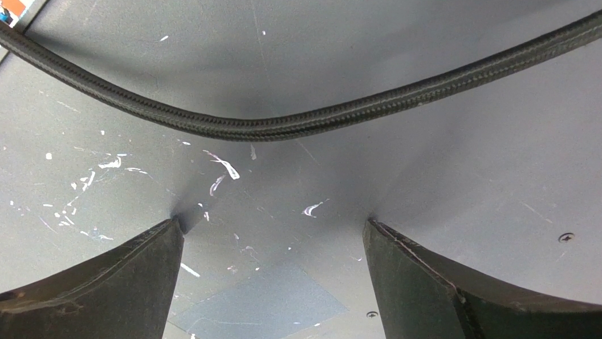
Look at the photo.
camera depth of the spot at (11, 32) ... 0.105 m
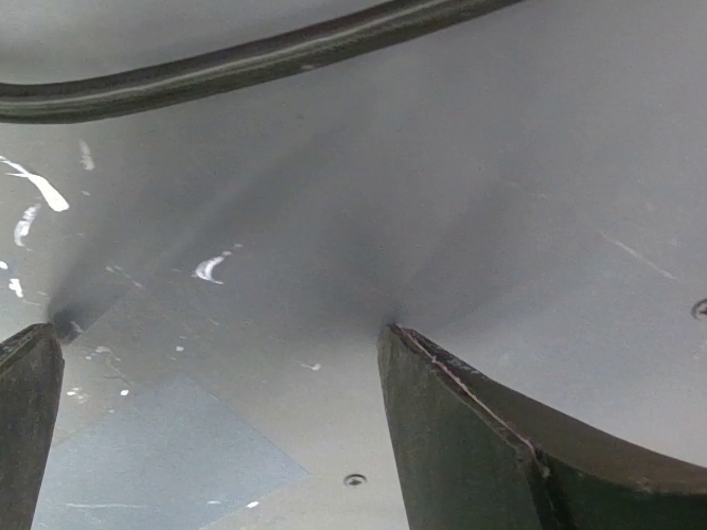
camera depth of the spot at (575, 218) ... 0.146 m
